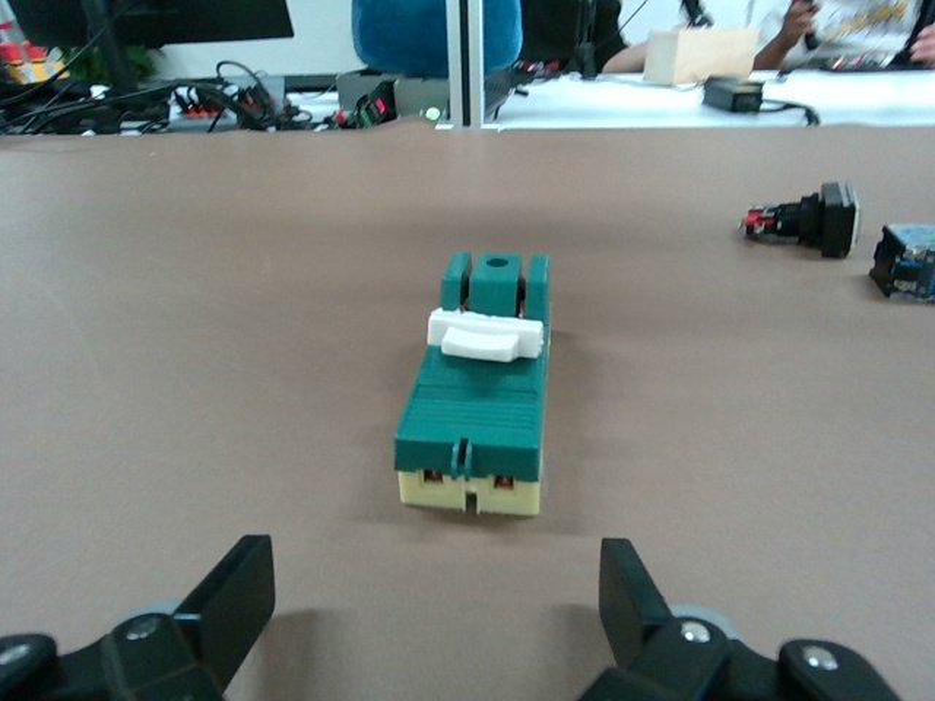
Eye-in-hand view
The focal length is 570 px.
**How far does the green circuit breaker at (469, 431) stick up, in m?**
0.047 meters

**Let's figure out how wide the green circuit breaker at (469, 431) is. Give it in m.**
0.042 meters

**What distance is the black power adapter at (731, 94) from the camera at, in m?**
0.831 meters

